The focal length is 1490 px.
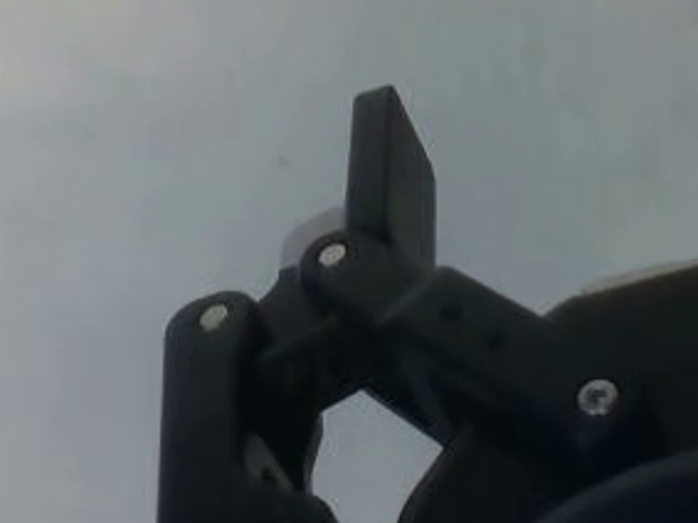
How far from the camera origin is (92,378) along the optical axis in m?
0.52

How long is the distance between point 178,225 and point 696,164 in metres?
0.16

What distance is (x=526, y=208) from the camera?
456 millimetres

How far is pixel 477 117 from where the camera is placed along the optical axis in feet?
1.42

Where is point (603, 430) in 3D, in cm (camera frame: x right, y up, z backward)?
(2.3, -1.5, -13.2)

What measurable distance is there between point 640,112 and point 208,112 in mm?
126

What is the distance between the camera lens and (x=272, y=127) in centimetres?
44.4

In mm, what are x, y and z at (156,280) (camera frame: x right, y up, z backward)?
(-62, -6, -490)

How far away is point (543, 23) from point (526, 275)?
0.311ft

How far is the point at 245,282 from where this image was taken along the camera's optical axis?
487 millimetres

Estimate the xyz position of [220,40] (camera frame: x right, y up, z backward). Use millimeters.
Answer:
(-36, 62, -425)

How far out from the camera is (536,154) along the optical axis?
0.44m

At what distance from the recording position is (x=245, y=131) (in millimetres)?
446

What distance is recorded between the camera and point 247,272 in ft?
1.59

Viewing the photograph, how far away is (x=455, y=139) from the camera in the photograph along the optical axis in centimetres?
44.0
